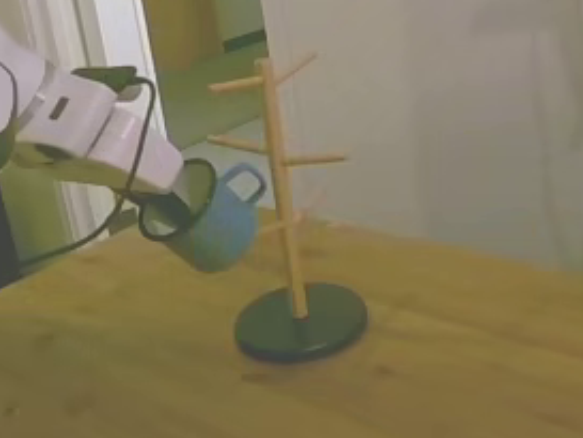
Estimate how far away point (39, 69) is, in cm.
68.2
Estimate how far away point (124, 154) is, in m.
0.673
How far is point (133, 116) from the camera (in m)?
0.683
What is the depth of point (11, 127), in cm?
60.7
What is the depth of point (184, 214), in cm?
82.1
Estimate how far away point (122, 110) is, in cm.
68.5
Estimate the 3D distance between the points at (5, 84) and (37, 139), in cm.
6.4
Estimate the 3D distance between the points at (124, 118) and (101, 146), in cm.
2.9
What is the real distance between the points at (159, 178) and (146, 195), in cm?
9.4
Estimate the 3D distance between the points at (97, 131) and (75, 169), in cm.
10.9
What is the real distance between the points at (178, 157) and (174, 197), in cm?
11.5
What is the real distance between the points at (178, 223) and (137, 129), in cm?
16.4
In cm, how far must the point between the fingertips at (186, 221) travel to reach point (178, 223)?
1.9
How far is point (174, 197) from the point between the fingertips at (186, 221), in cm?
3.8
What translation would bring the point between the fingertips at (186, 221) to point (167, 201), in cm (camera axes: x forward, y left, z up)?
-3.3, 1.3, 2.3
